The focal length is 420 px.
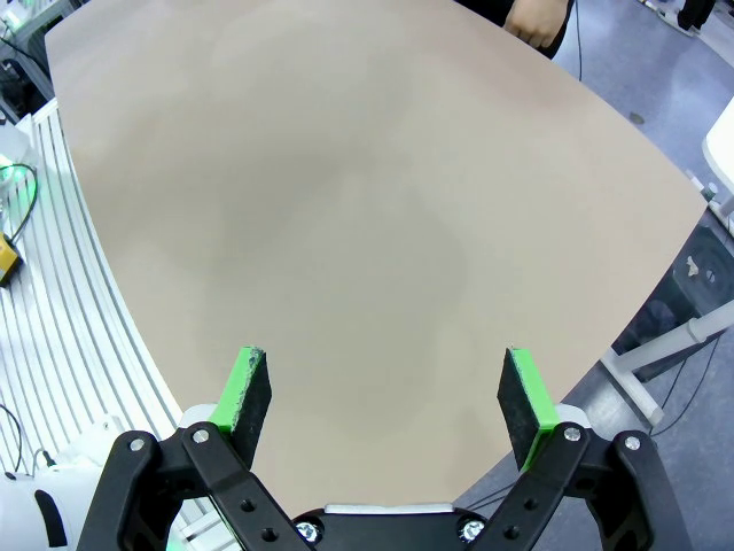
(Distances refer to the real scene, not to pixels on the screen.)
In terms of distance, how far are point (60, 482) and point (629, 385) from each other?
1403 mm

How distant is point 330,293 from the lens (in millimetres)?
367

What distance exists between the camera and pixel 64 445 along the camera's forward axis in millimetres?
454

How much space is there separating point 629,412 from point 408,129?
1.19 meters

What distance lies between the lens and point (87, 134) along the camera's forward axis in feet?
1.55

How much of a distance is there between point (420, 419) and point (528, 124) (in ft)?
1.12

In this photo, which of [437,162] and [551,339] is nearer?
[551,339]

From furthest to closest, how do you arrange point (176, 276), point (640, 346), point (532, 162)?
1. point (640, 346)
2. point (532, 162)
3. point (176, 276)

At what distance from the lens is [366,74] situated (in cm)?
46.8

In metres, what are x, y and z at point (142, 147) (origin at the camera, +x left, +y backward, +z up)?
(0.284, -0.450, 0.170)

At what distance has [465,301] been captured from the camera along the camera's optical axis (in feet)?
1.18

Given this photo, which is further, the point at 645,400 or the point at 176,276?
the point at 645,400

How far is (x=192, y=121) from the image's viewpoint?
1.505 feet

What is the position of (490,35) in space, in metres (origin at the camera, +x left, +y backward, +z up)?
(-0.170, -0.492, 0.346)

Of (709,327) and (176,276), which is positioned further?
(709,327)

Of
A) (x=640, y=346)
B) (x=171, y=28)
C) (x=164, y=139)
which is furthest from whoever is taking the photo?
(x=640, y=346)

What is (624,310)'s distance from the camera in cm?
34.7

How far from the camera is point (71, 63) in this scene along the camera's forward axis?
1.839 ft

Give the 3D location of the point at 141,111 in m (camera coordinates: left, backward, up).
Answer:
(0.311, -0.476, 0.234)

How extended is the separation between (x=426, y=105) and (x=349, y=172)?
0.422ft

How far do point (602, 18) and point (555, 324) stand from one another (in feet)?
8.21

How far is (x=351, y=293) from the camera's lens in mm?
366

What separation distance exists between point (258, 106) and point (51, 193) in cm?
51.8
